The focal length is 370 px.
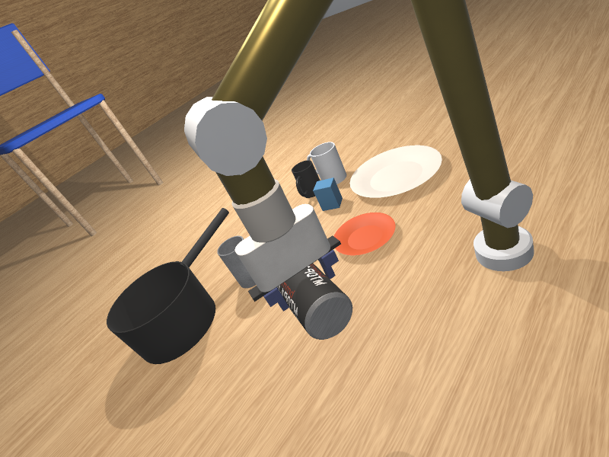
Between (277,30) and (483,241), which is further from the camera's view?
(483,241)

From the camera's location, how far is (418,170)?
0.958 meters

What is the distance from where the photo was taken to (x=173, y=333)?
29.53 inches

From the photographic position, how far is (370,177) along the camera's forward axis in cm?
102.8

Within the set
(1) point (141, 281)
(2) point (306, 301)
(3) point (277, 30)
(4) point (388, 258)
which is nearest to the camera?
(3) point (277, 30)

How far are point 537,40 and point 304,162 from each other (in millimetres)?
980

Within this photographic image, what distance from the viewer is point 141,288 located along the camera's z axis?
88.5 cm

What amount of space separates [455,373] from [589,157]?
0.554 m

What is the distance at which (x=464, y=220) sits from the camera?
2.465ft

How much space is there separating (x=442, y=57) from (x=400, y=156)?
618 millimetres

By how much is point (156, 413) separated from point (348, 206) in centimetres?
62.9

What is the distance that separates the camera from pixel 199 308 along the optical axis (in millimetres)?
795

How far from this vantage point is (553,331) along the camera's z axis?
1.672ft

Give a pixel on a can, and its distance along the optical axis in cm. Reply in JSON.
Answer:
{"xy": [317, 302], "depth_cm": 43.2}

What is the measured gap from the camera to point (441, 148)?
3.304 ft

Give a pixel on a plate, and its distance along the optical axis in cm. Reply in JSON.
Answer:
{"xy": [365, 233], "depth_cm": 84.4}

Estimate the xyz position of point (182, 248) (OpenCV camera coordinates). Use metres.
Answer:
(-0.387, 0.064, 1.169)

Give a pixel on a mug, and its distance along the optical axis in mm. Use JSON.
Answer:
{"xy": [305, 178], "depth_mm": 1052}

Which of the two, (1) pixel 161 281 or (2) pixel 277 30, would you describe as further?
(1) pixel 161 281

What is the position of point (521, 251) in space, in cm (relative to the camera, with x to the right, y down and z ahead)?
(34.8, 3.7, 59.3)
